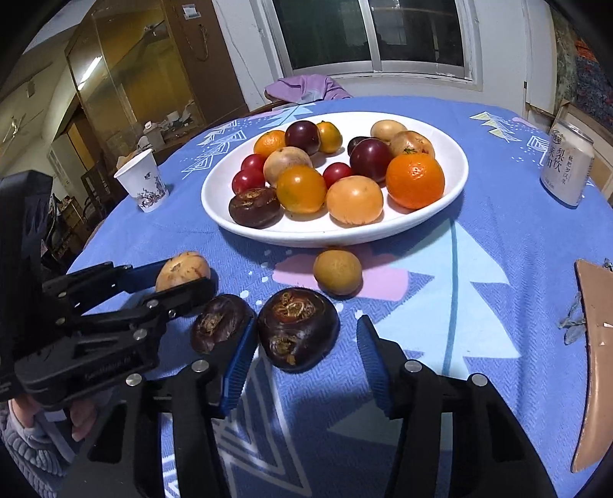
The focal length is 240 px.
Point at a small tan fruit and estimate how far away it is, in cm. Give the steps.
Position in the image: (337, 272)
Edges: (313, 274), (362, 274)
Span in pixels = 362 − 313 = 49 px
Physical span ≈ 2.8 cm
Distance = focal length × physical span ÷ span in pixels = 240 × 2.8 ÷ 49 = 13.7 cm
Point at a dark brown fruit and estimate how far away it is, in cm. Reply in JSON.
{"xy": [297, 330], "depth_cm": 10.9}
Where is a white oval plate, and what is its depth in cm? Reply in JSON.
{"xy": [456, 187], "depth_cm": 12.9}
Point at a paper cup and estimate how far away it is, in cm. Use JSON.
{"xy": [141, 185], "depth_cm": 26.5}
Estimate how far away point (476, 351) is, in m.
0.097
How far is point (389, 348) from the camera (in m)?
0.083
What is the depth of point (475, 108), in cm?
32.2
